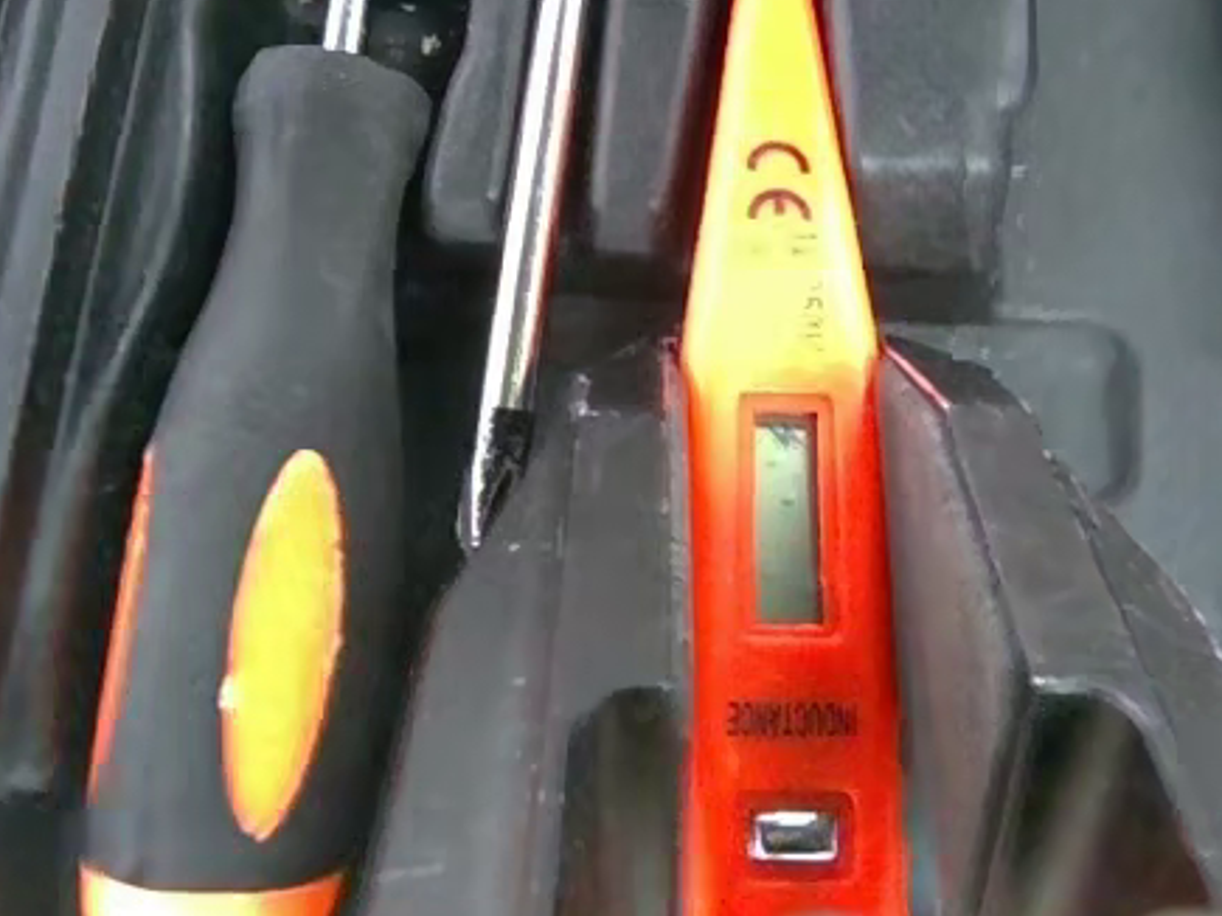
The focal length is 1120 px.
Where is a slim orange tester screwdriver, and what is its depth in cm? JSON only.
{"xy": [785, 487], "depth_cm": 8.7}
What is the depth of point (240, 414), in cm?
9.5
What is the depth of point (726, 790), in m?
0.08
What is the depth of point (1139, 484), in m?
0.11
